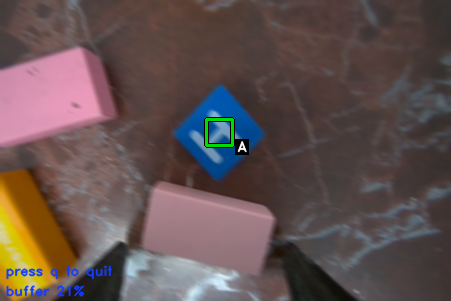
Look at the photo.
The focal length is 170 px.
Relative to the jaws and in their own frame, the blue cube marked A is 9 mm right, 60 mm up and 12 mm forward.
